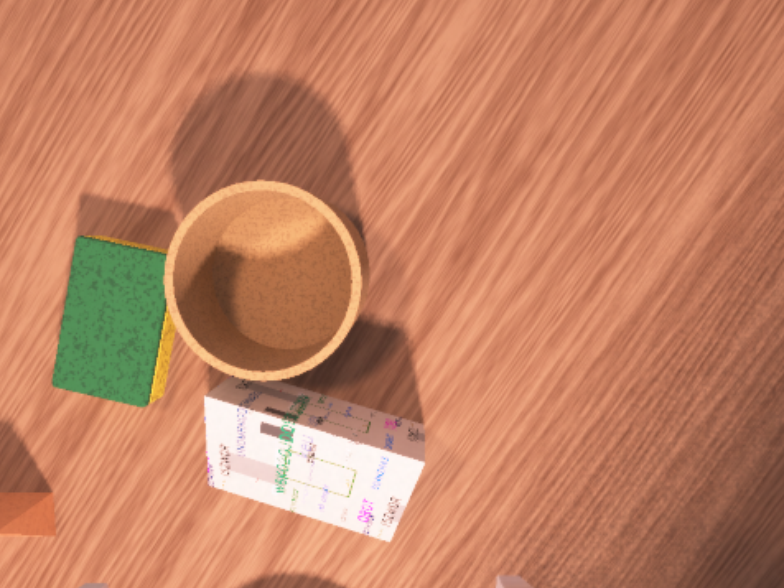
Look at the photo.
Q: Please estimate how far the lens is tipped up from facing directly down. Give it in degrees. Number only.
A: 5
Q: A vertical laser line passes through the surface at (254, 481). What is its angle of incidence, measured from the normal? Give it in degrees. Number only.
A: 45
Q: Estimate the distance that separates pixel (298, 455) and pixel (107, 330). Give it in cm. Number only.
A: 13.7
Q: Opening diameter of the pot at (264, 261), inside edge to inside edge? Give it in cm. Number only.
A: 9.5
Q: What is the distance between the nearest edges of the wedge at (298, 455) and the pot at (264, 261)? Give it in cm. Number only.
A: 1.4
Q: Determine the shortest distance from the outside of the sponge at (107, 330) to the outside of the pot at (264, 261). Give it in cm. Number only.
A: 1.1
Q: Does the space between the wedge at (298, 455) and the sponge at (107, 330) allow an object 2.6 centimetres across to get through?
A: yep
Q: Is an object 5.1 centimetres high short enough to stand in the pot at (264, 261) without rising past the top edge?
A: yep
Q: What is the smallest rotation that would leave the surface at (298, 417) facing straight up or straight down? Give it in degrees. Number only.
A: 88
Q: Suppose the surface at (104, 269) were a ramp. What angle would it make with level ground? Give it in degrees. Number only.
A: 0
